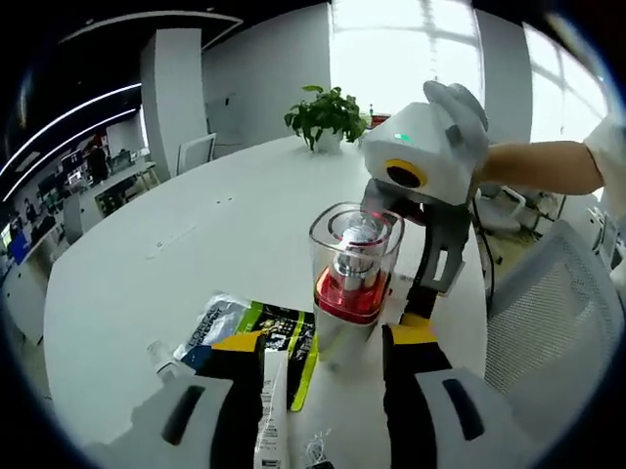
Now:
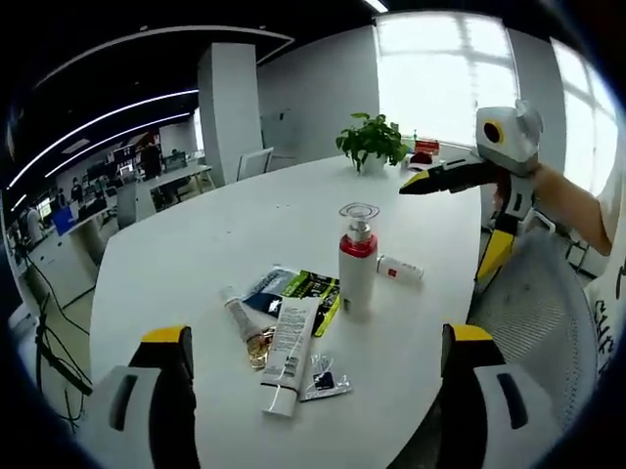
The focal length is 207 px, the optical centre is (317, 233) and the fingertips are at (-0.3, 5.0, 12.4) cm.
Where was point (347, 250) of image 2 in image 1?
[338, 309]
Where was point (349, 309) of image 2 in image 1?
[338, 369]
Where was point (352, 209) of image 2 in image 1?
[339, 228]
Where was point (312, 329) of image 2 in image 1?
[286, 402]
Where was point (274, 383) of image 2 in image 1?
out of view
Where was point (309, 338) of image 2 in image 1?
[285, 417]
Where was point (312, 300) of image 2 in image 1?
[278, 356]
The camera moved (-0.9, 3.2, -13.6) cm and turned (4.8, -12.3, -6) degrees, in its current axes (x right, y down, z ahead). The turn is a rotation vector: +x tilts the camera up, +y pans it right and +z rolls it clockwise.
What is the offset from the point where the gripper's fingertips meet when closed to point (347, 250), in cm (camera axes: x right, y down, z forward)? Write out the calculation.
Match in image 1: (338, 309)
Lens distortion: small
With the camera's turn undone = (338, 309) rotated by (-4.8, 12.3, 6) degrees = (376, 338)
Parallax in y = 338 - 250 = 88 px
Pixels from centre = 338 - 233 = 105 px
Depth = (focal length * move down - pixels from centre * move ahead) / parallax = (207 * 3.2 - 105 * (-13.6)) / 88 = (662.4 - (-1428)) / 88 = 2090.4 / 88 = 23.8 cm
Right of the camera = (x - centre x) * depth / focal length = (347 - 317) * 23.8 / 207 = 3.4 cm
Down from the camera = (y - centre y) * depth / focal length = (250 - 233) * 23.8 / 207 = 2.0 cm
Offset = (right, down, depth) - fingertips = (3.4, 2.0, 23.8) - (-0.3, 5.0, 12.4) = (3.7, -3.0, 11.4) cm
Between the fingers? no
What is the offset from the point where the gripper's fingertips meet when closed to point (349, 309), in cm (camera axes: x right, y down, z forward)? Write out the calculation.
Match in image 1: (338, 369)
Lens distortion: too large to triangulate
Depth by eye ~ 27.3 cm
Right of the camera ~ 4.4 cm
Down from the camera ~ 10.5 cm
Offset = (right, down, depth) - fingertips = (4.4, 10.5, 27.3) - (-0.3, 5.0, 12.4) = (4.7, 5.5, 14.9) cm
Between the fingers? no
